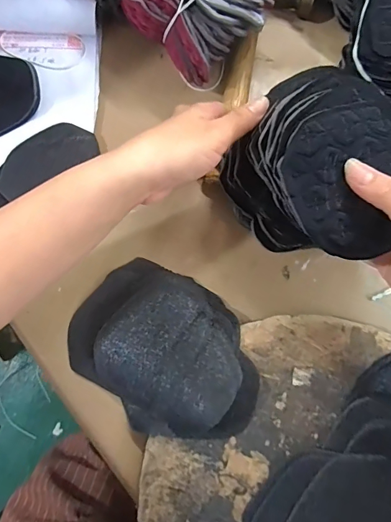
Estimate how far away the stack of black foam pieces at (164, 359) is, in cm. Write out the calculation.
Edges: (97, 286), (245, 428)
Real span ≈ 16.3 cm
Span in the image = √((245 − 97)² + (428 − 286)²) = 205 px
Focal length ≈ 390 px
Depth = focal length × real span ÷ span in the image = 390 × 16.3 ÷ 205 = 31.0 cm
